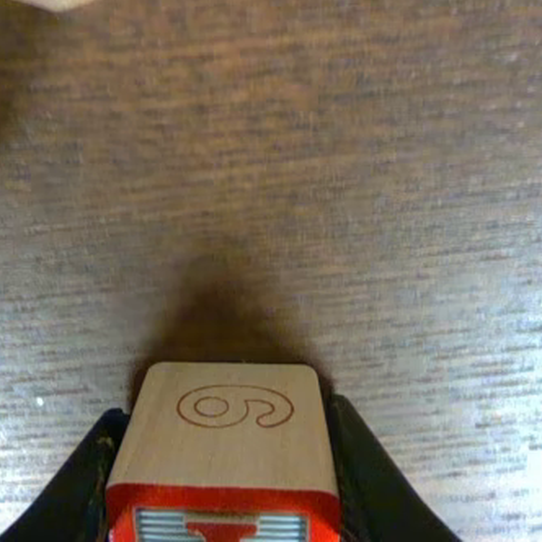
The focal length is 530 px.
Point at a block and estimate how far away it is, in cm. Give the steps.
Position in the image: (222, 477)
Edges: (119, 452), (330, 452)
Apparent size = 330 − 119 = 211 px
True size ≈ 3.0 cm
Distance from the camera = focal length × true size / apparent size = 530 × 3.0 / 211 = 7.5 cm
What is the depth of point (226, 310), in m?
0.09
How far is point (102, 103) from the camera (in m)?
0.08
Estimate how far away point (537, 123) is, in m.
0.08
